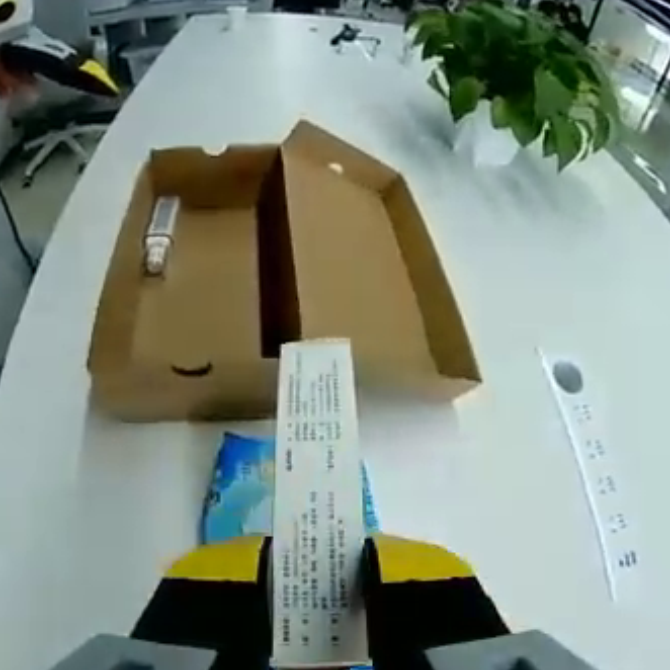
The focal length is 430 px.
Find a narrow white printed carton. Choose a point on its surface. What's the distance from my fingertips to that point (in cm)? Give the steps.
Where the fingertips would meet: pixel (354, 525), depth ≈ 12.8 cm
Narrow white printed carton: pixel (318, 480), depth ≈ 13.0 cm
Forward = object depth - fingertip depth = 13.0 - 12.8 = 0.2 cm
Right of the fingertips ≈ -1.1 cm
Down from the fingertips ≈ -1.5 cm
Distance = sqrt(forward^2 + right^2 + down^2) = sqrt(0.2^2 + (-1.1)^2 + (-1.5)^2) = 1.9 cm
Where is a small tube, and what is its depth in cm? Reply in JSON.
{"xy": [158, 237], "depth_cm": 42.2}
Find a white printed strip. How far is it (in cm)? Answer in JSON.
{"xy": [592, 470], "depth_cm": 35.4}
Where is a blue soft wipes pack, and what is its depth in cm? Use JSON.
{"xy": [243, 486], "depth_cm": 28.4}
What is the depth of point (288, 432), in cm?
14.2
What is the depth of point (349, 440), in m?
0.14
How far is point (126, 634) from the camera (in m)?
0.24
